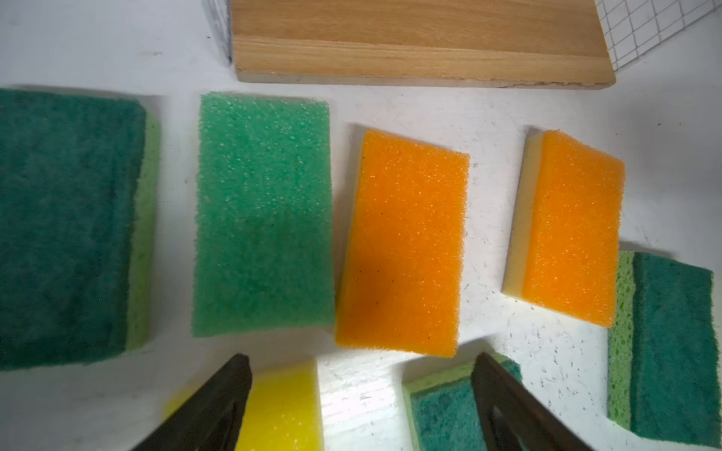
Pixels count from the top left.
jaw tip to the lowest board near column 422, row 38 distance: 19.1 centimeters
Wrist camera up/down from the gripper's centerline toward the light green sponge near column 263, row 214: Up
finger alignment to the dark green sponge near column 66, row 226: Left by 13.0 centimeters / up by 3.4 centimeters
the light green sponge near column 263, row 214 left/right of gripper: Left
remaining end effector advance to the light green sponge near column 263, row 214: 5.9 centimeters
